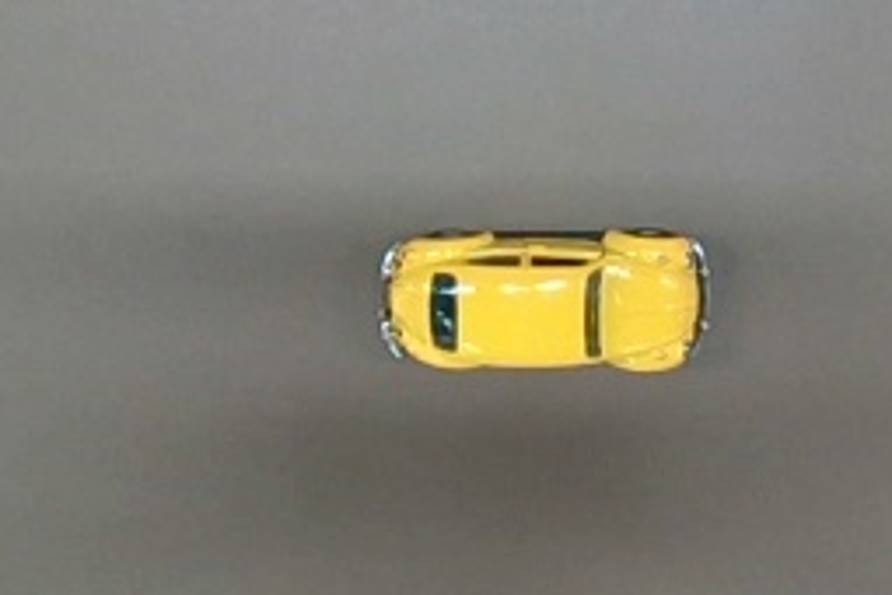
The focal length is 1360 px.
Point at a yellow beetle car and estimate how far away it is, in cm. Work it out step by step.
Position in the image: (470, 299)
Endpoints: (383, 299), (704, 299)
Span in pixels = 704 − 383 = 321 px
True span ≈ 10.3 cm
Depth = focal length × true span ÷ span in pixels = 1360 × 10.3 ÷ 321 = 43.6 cm
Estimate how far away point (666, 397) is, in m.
0.485
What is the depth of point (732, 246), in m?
0.474
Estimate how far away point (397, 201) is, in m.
0.475
